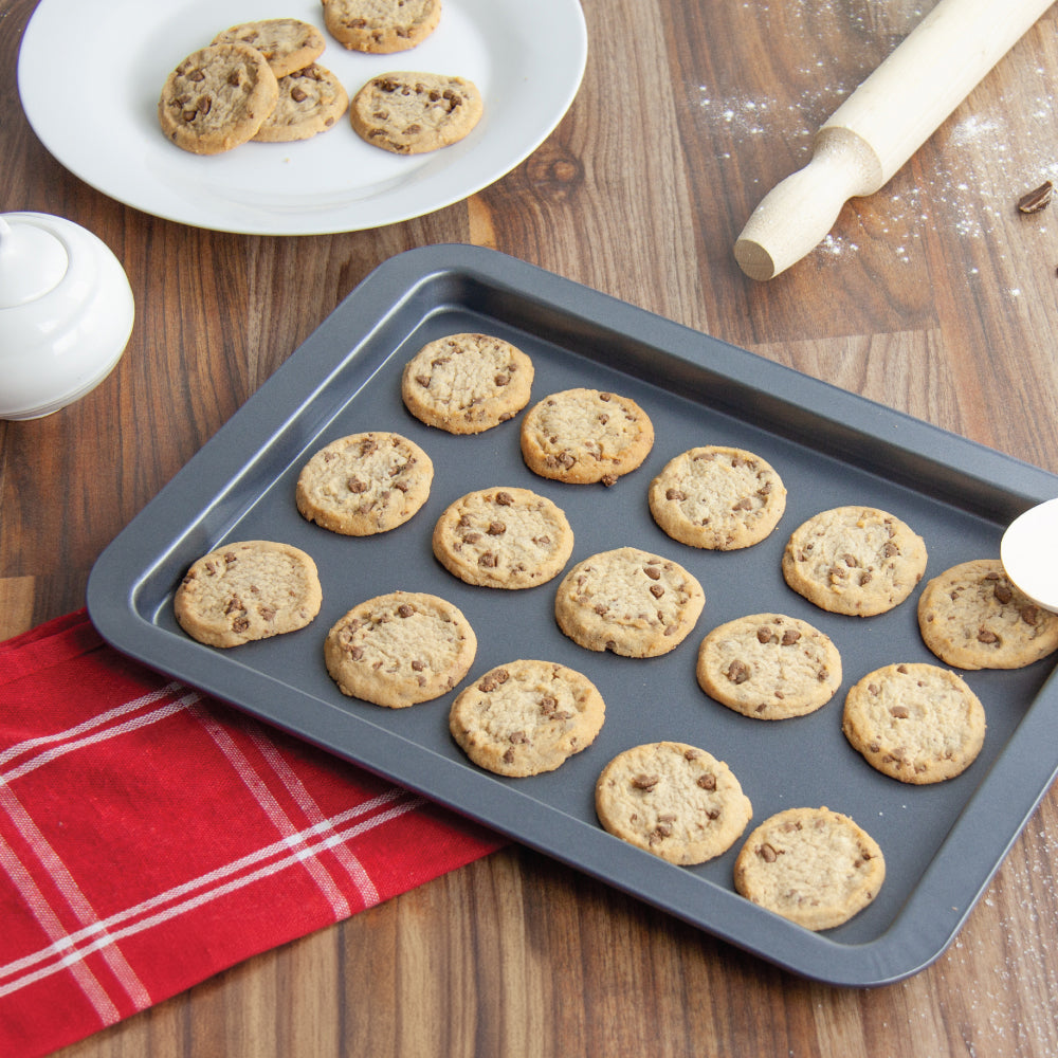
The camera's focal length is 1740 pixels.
### How far away does the golden brown cookie at (x=526, y=717) sit from the point where this was shot?
628 mm

### Which has the lower depth value, the rolling pin handle or the surface at (x=642, y=867)?
the surface at (x=642, y=867)

### So how far away from us is the surface at (x=140, y=681) in this picture?
655 mm

### Not the pixel distance, the real one: how far is the surface at (x=1009, y=16) from the golden brown cookie at (x=526, y=717)?
413 mm

### What depth would a depth sensor at the camera report for the surface at (x=1009, y=16)?
798 mm

